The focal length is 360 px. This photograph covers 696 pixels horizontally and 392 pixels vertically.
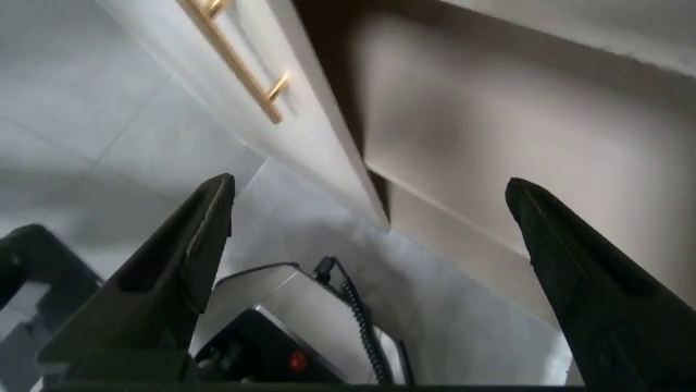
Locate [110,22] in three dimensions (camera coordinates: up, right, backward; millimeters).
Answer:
(270, -367, -552)

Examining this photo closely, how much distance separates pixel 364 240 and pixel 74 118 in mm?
593

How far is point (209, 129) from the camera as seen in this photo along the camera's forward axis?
0.79 meters

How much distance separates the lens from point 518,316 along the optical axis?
2.223ft

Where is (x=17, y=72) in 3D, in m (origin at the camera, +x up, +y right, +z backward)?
(0.170, -0.453, -0.490)

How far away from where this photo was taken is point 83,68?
0.55m

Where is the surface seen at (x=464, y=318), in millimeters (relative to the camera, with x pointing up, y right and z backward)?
(-245, 236, -715)

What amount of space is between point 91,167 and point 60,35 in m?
0.22

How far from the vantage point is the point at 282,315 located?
2.388 ft

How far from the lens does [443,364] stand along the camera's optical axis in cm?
71.6

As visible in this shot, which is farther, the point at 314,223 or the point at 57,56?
the point at 314,223

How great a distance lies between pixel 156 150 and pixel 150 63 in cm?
17.1

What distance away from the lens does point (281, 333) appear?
2.354ft

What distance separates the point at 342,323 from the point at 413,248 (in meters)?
0.23

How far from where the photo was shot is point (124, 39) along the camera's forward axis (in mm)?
576

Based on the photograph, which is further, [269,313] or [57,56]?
[269,313]

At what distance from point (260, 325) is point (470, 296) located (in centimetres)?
43.0

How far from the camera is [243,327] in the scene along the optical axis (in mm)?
737

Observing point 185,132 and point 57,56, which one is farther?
point 185,132

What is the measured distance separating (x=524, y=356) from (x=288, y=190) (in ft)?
2.08

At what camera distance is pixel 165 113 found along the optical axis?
69.2cm
